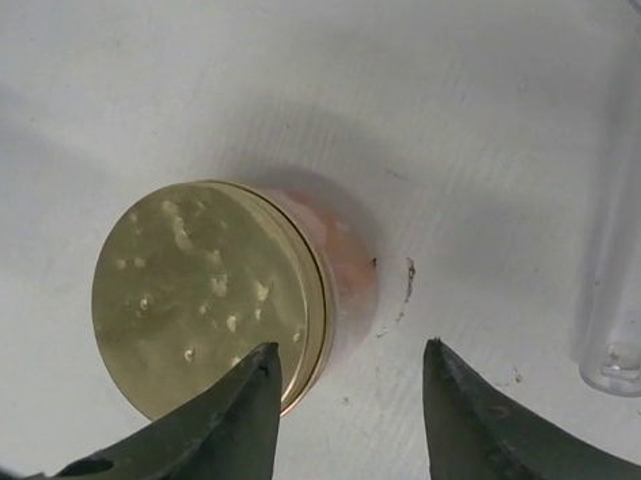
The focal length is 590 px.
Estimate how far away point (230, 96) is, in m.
0.24
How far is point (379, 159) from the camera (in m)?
0.23
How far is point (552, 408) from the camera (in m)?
0.22
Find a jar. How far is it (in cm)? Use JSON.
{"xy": [238, 269], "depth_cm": 17.7}
